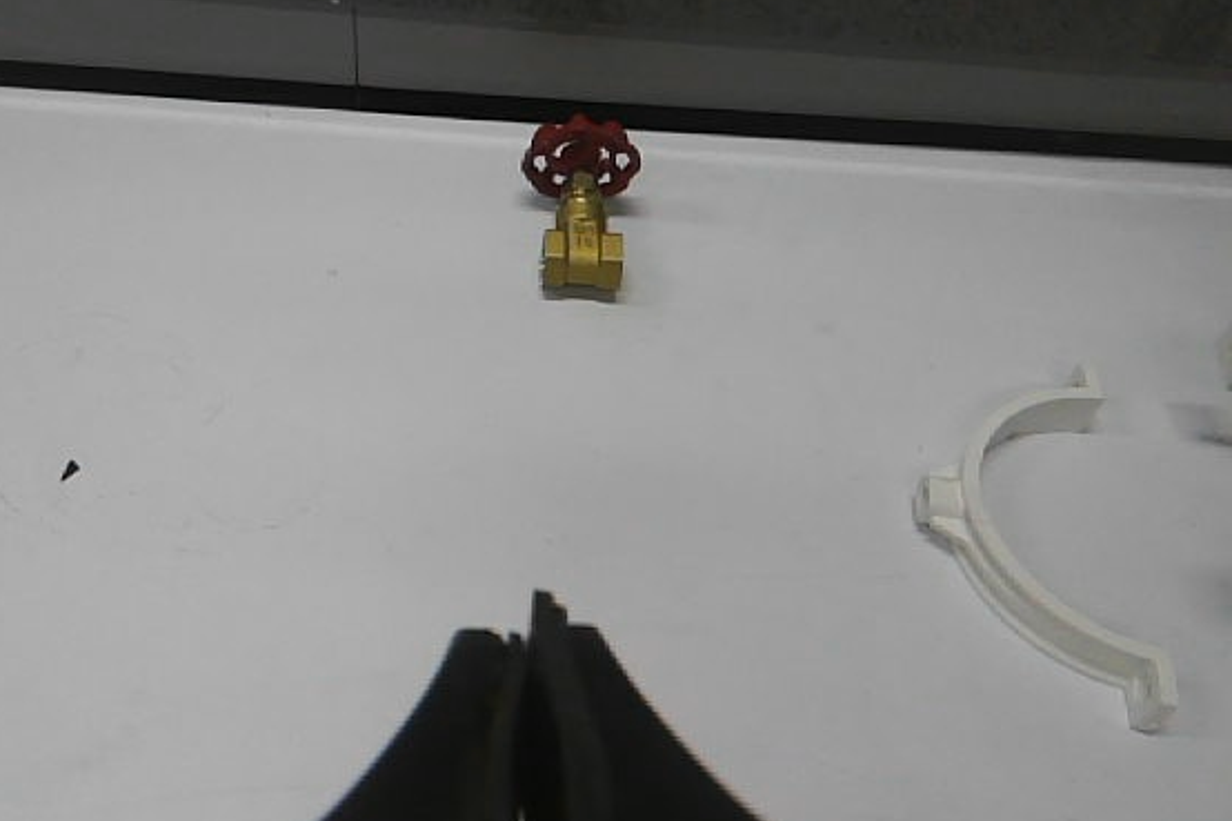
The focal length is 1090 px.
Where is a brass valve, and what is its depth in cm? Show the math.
Location: (581, 254)
Endpoints: (545, 231), (612, 231)
Span in pixels = 612 - 545 = 67 px
Physical span: about 2.8 cm
Depth = focal length * physical span / span in pixels = 1090 * 2.8 / 67 = 45.6 cm
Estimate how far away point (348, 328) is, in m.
0.449
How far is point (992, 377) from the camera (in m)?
0.457
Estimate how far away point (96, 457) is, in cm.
39.9
